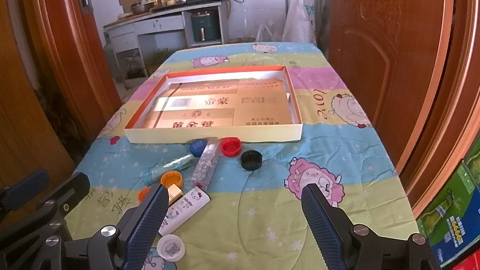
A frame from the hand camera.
Seen from the camera, is the motion right or left when the hand shifts sideways from where the black cap at x=251, y=159 is to where the white cap at x=170, y=249 is?
left
After rotating the image a quarter turn to the left, would the black cap at x=251, y=159 sit below or above the white cap at x=170, y=249?
above
